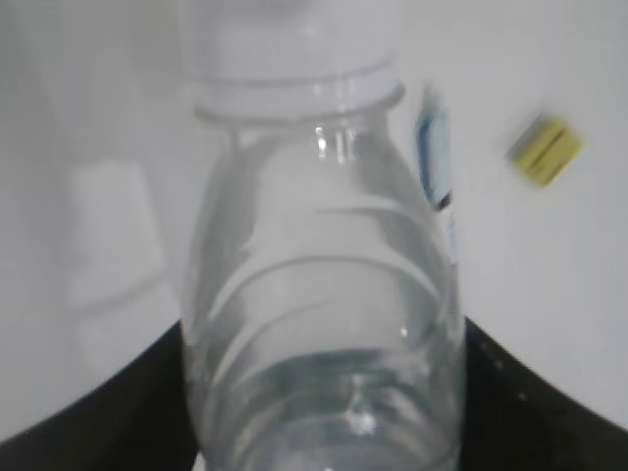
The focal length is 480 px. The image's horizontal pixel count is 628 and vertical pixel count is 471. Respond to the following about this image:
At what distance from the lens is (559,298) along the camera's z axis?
28.8 centimetres

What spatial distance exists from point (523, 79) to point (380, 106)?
78mm

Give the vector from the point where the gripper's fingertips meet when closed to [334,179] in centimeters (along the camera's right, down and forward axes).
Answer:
(0.9, -5.4, 15.0)

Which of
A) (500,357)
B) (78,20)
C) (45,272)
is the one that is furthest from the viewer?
(45,272)

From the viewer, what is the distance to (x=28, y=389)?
0.279 m

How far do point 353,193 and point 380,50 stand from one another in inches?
3.03

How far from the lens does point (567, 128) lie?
0.256 m

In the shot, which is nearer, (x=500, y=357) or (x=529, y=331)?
(x=500, y=357)

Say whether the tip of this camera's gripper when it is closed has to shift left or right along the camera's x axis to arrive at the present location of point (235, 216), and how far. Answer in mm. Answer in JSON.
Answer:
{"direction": "left", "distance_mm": 45}

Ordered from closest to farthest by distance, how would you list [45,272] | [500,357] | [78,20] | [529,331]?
[500,357]
[78,20]
[45,272]
[529,331]

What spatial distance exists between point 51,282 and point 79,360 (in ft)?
0.158

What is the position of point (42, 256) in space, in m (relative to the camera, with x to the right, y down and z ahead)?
(-0.148, 0.021, 0.265)

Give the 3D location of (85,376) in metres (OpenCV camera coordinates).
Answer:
(-0.131, 0.091, 0.279)

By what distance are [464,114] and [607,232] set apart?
11.1cm

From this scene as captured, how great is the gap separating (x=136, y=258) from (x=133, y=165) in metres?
0.052

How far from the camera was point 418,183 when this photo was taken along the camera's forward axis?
0.881ft

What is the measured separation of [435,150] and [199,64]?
0.131m

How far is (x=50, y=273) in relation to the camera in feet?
0.876

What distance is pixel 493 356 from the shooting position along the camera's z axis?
0.094 m

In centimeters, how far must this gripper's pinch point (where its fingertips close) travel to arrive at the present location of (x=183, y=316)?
17.3

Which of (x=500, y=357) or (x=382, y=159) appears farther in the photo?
(x=382, y=159)

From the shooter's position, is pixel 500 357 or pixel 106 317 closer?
pixel 500 357

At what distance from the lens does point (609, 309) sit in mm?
291

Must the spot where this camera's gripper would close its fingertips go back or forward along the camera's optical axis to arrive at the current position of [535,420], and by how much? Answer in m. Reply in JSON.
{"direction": "back", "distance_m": 0.047}

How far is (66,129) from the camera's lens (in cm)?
25.2

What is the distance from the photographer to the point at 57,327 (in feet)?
0.896

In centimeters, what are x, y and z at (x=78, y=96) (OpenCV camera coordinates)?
(-12.1, -6.2, 24.9)
